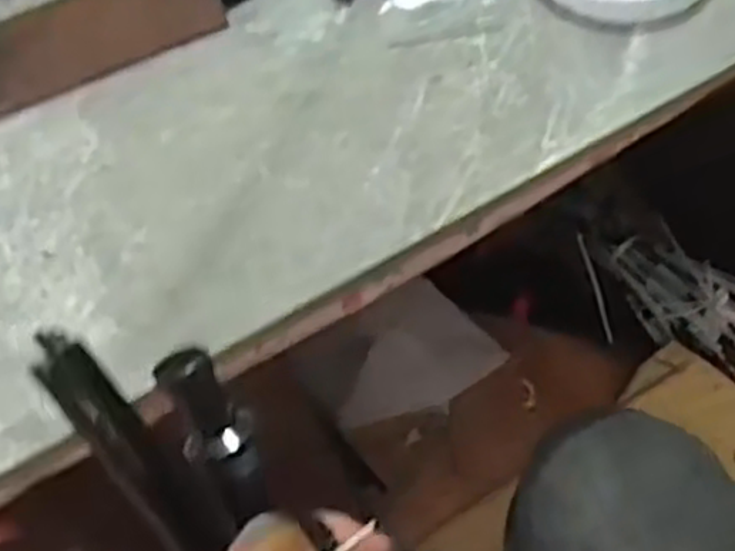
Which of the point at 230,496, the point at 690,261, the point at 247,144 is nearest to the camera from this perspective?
the point at 230,496

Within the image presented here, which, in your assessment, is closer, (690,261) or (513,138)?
(513,138)

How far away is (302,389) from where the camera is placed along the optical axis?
3.771 ft

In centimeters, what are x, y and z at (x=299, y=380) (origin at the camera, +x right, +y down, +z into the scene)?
(-7.5, 12.0, 114.6)

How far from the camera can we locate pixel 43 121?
45.0cm

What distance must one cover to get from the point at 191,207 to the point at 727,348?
2.902 ft

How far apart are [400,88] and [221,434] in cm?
23.1

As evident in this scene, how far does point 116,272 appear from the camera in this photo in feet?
1.332

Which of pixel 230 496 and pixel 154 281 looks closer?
pixel 230 496

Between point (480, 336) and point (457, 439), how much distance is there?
0.128 m

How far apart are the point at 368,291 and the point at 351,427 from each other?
0.780 m

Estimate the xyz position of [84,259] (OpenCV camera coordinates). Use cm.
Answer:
(-11.0, -0.6, 41.2)

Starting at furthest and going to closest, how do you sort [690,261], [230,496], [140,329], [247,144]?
1. [690,261]
2. [247,144]
3. [140,329]
4. [230,496]

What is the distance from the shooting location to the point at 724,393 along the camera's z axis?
1.129m

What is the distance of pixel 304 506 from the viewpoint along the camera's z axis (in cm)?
111.9

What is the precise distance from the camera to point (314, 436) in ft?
3.758

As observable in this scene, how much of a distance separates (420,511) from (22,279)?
0.820m

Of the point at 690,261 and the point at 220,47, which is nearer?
the point at 220,47

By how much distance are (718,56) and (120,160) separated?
0.835ft

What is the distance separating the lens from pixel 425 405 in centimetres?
119.3

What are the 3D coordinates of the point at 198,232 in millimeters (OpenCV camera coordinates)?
(-66, -16, 411)

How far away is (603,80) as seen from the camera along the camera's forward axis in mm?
421

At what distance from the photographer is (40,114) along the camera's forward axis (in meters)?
0.451
